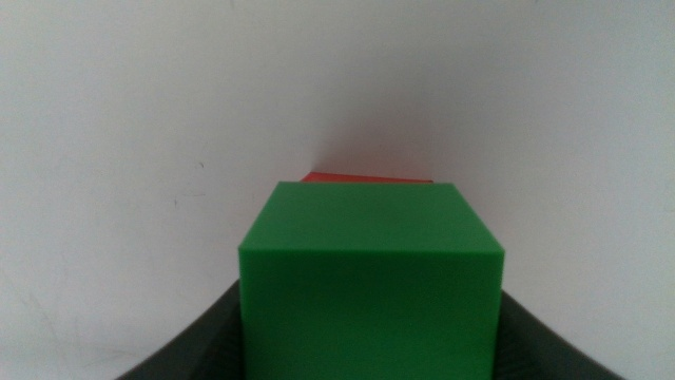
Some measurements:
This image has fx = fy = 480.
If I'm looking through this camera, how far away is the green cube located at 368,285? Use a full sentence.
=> The image puts the green cube located at 368,285 at a depth of 4 inches.
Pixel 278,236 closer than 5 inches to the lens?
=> Yes.
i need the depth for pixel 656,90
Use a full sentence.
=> Relative to the camera, pixel 656,90 sits at a depth of 7 inches.
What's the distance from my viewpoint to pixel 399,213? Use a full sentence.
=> The depth at pixel 399,213 is 5 inches.
